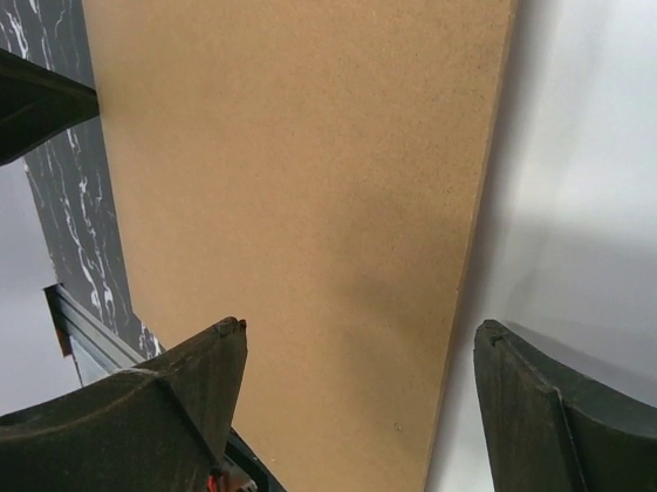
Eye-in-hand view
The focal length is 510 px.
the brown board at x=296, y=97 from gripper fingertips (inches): 3.5
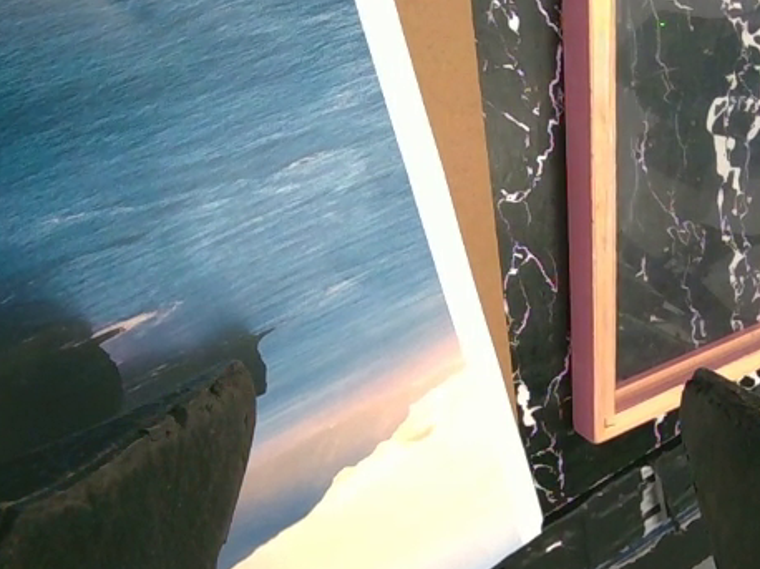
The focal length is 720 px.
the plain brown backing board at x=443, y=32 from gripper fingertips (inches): 7.8
